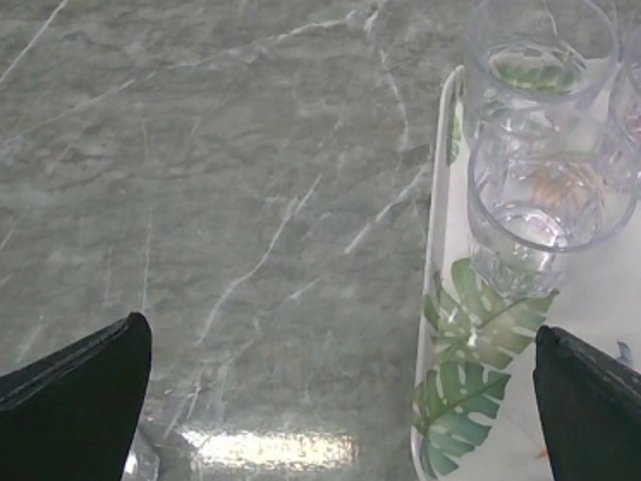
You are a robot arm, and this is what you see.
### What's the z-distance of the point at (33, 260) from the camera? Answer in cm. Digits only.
42.3

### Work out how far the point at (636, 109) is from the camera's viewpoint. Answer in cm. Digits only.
44.5

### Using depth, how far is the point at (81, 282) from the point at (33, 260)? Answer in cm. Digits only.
3.5

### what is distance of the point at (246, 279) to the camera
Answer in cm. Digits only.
41.1

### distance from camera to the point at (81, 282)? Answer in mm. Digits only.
414

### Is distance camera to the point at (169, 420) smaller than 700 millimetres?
Yep.

